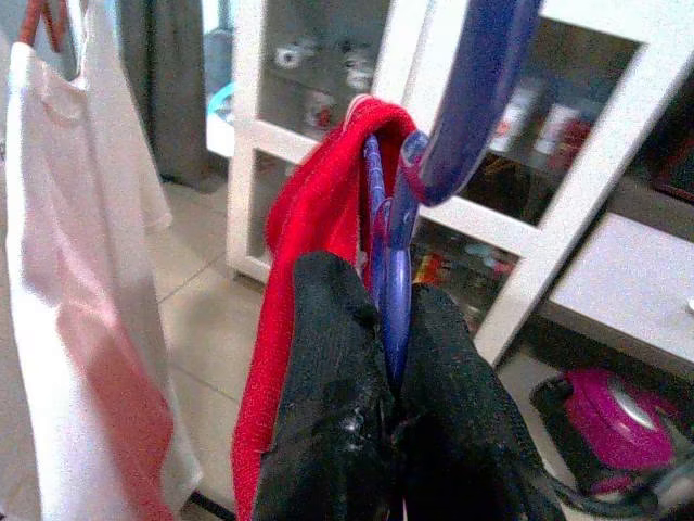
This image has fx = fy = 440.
Question: I'd like the distance from the camera to the spot at pixel x=407, y=495. Measure in inches.
Answer: About 2.5 in.

Question: What's the camera depth reading for the spot at pixel x=569, y=504, in inches?
Answer: About 33.1 in.

Question: Is the spot at pixel x=402, y=21 at a shallower depth than the spot at pixel x=513, y=215? (Y/N)
Answer: Y.

Question: What's the distance to the spot at pixel x=675, y=467 from the camera position, in inches?
Answer: About 31.7 in.

Question: Distance from the spot at pixel x=615, y=237 to the spot at pixel x=569, y=504, in inches?
Answer: About 20.7 in.

Question: The spot at pixel x=602, y=271 — depth, in inches?
Answer: About 28.9 in.

Question: Estimate the camera's range to the spot at pixel x=615, y=237. Measure in inches.
Answer: About 27.5 in.

